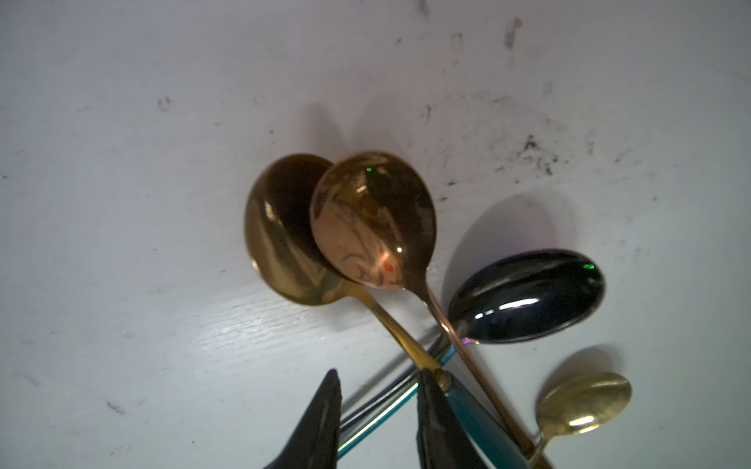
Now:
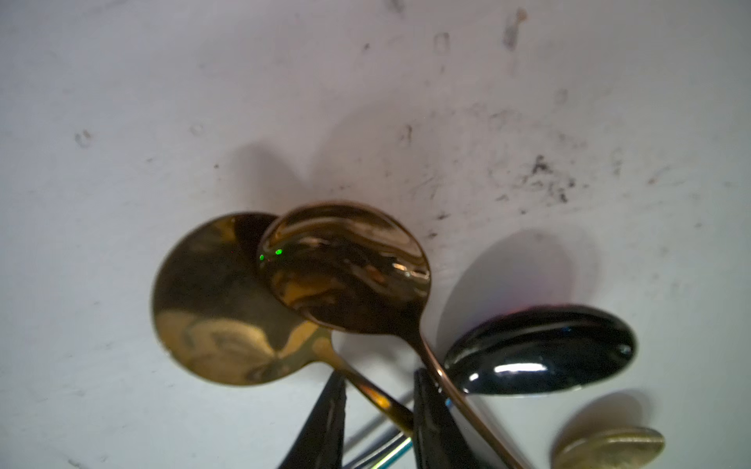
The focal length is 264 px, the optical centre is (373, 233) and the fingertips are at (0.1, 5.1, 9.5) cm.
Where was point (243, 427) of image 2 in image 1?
[271, 373]
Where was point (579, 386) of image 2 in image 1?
[559, 326]
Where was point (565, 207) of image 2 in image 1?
[550, 178]
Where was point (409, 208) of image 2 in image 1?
[425, 175]
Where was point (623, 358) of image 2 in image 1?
[593, 290]
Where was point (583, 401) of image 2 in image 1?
[564, 355]
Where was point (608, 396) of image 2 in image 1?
[584, 351]
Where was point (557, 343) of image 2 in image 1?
[540, 283]
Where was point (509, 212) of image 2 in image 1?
[505, 181]
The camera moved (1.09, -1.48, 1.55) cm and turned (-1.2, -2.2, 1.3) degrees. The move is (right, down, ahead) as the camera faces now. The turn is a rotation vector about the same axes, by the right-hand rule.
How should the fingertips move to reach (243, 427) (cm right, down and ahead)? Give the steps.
Same point in image 1: (271, 373)
Lens distortion: small
Without the rotation = (271, 373) rotated by (1.2, 2.2, -1.3) degrees = (287, 366)
Shift in y = 366 − 427 = -61 px
Pixels from centre = 366 − 233 = 133 px
Depth = (focal length × move down − pixels from centre × move ahead) ÷ shift = (264 × (-1.48) − 133 × 1.55) ÷ (-61) = (-390.72 − 206.15) ÷ (-61) = -596.87 ÷ (-61) = 9.8 cm
Right of the camera ≈ -4.8 cm
Down from the camera ≈ 6.8 cm
Offset = (right, down, depth) − fingertips = (-4.8, 6.8, 9.8) − (0.1, 5.1, 9.5) = (-4.9, 1.7, 0.3) cm
Would closing now pinch that exact spot? maybe
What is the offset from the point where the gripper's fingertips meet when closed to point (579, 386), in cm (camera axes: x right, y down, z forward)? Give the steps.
Same point in image 1: (559, 326)
Lens distortion: small
Without the rotation = (559, 326) rotated by (1.2, 2.2, -1.3) degrees = (575, 318)
Shift in y = 318 − 386 = -68 px
Pixels from centre = 318 − 233 = 85 px
Depth = (focal length × move down − pixels from centre × move ahead) ÷ shift = (264 × (-1.48) − 85 × 1.55) ÷ (-68) = (-390.72 − 131.75) ÷ (-68) = -522.47 ÷ (-68) = 7.7 cm
Right of the camera ≈ 6.0 cm
Down from the camera ≈ 4.2 cm
Offset = (right, down, depth) − fingertips = (6.0, 4.2, 7.7) − (0.1, 5.1, 9.5) = (5.9, -0.9, -1.8) cm
Would closing now pinch that exact spot? no
